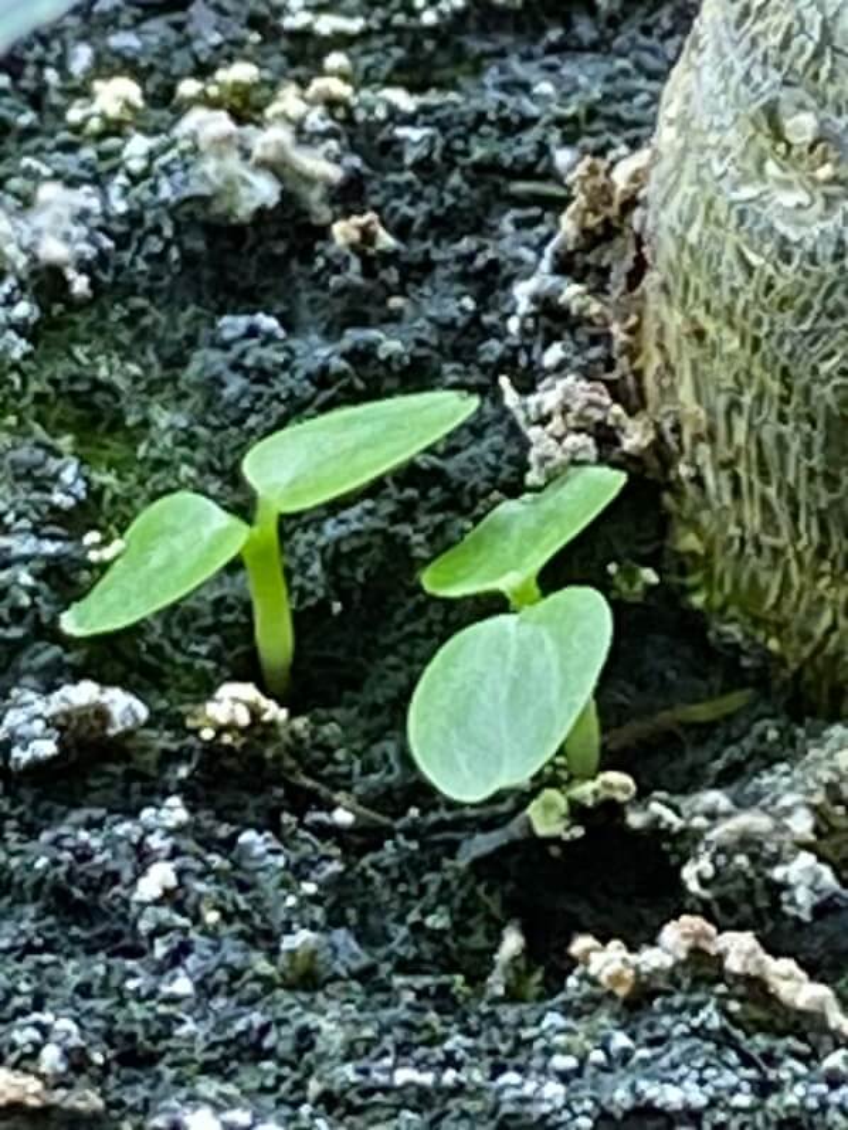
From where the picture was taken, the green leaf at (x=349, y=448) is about 16.0 centimeters away.
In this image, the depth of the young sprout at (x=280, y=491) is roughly 15.9 centimeters.
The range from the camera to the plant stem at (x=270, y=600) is 16.5 centimeters.
